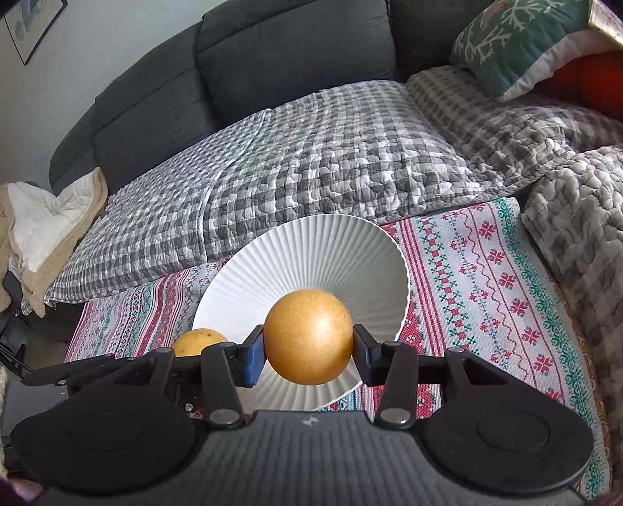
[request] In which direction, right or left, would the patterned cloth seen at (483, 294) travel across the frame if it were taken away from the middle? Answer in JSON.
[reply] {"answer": "right"}
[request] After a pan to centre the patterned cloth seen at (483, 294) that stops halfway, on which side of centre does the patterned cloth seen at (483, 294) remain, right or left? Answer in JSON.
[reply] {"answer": "right"}
